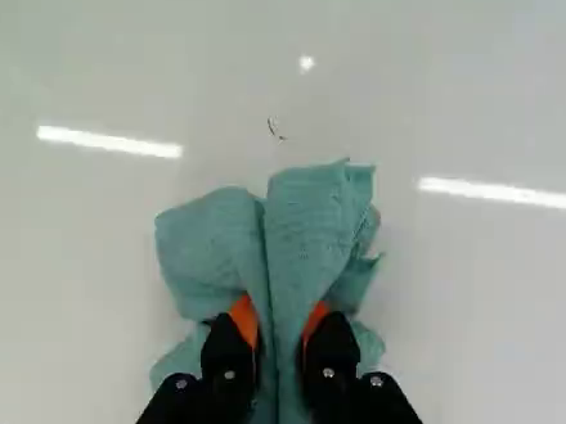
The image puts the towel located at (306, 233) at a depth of 16 centimetres.
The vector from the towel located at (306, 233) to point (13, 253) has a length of 23 centimetres.
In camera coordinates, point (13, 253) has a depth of 23 centimetres.
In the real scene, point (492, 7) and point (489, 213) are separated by 20 centimetres, point to point.
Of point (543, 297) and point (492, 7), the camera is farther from point (492, 7).
